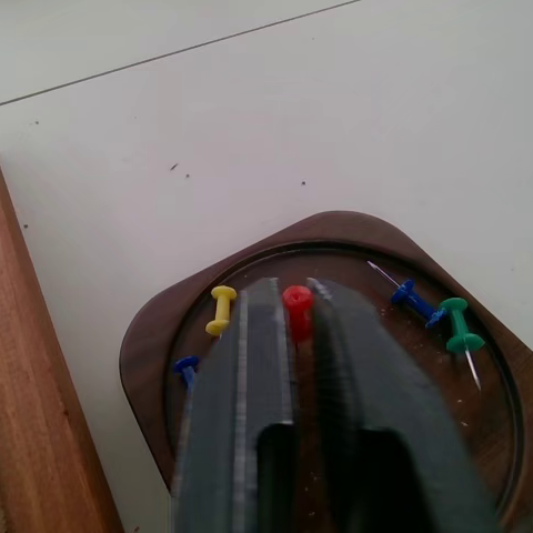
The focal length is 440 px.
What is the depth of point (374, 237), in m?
0.135
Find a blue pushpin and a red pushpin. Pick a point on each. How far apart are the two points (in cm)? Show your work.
Blue pushpin: at (404, 294), depth ≈ 12.2 cm
Red pushpin: at (297, 297), depth ≈ 9.7 cm
Difference in the image plane ≈ 3.5 cm
Depth difference = 12.2 − 9.7 = 2.5 cm
Straight-line distance = √(difference in the image plane² + depth difference²) = √(3.5² + 2.5²) = 4.3 cm
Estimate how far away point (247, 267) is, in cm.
13.2
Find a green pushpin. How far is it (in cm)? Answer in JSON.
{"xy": [464, 341], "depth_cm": 11.2}
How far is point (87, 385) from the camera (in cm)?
12.0
